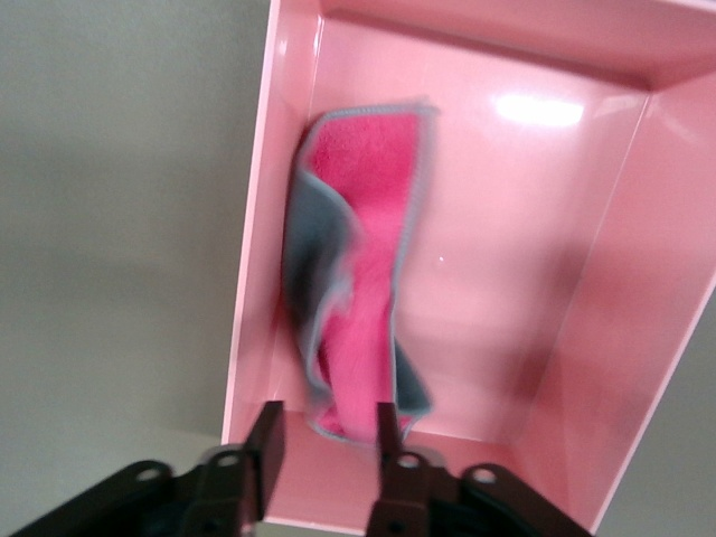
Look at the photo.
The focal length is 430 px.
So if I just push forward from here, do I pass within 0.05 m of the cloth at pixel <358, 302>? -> yes
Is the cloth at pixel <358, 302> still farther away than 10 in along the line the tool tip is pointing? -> no
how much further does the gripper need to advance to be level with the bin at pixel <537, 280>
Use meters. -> 0.168
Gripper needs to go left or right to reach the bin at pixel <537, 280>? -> right
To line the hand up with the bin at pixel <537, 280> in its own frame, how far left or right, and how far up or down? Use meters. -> 0.147 to the right and 0.033 up
